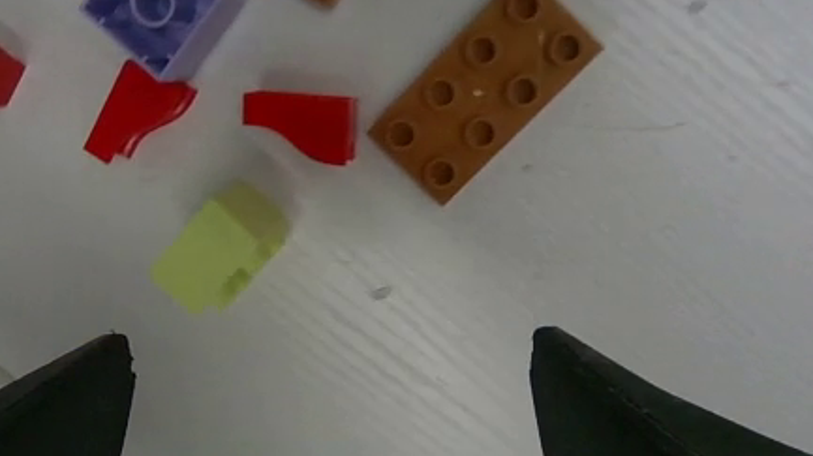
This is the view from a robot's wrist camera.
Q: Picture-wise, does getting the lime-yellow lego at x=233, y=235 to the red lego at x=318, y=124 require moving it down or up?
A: up
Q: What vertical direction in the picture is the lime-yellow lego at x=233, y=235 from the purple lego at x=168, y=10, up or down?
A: down
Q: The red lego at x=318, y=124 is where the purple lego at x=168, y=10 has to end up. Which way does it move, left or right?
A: right
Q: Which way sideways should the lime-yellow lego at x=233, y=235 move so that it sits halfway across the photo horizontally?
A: right
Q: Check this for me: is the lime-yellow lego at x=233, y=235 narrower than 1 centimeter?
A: No
